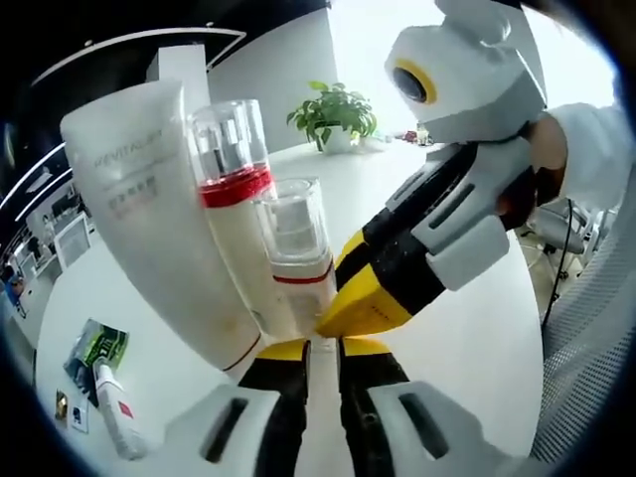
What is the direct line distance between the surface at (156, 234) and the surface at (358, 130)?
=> ~36.7 inches
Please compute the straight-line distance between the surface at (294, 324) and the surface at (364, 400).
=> My estimate is 3.0 inches.
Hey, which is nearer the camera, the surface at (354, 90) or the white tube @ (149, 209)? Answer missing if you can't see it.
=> Going with the white tube @ (149, 209).
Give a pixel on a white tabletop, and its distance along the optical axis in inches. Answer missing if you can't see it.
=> (477, 337), 4.7 inches
